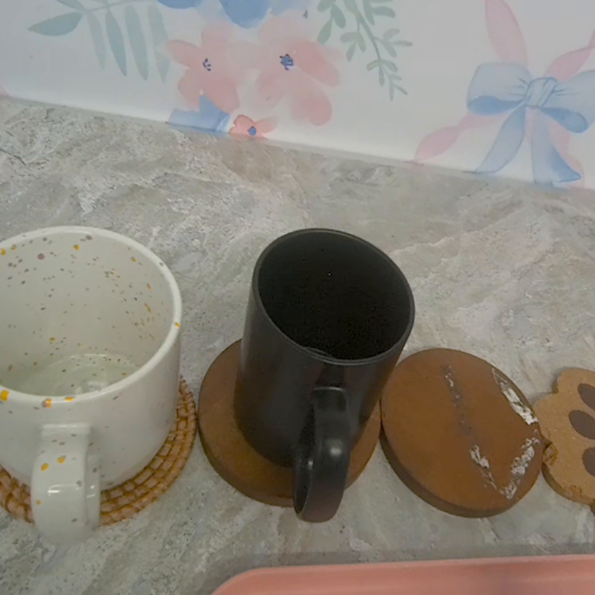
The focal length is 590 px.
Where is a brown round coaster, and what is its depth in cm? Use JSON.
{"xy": [463, 434], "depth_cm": 36.7}
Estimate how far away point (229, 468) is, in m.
0.31
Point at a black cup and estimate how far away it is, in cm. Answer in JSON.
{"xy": [329, 311], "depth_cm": 33.5}
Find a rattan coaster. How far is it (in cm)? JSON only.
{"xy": [137, 493], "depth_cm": 29.9}
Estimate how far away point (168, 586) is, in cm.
28.1
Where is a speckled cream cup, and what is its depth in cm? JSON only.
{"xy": [67, 293], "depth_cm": 29.0}
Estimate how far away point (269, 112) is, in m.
0.53
